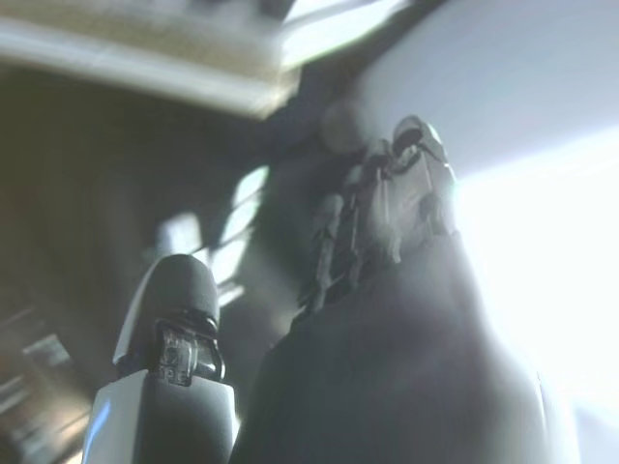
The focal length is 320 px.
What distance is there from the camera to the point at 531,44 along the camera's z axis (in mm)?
292

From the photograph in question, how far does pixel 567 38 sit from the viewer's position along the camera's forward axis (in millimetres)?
267

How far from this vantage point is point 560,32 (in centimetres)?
26.9

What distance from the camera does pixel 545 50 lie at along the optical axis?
0.284 meters

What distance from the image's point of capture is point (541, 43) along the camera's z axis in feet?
0.933

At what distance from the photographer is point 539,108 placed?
0.314m

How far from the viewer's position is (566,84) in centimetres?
28.5
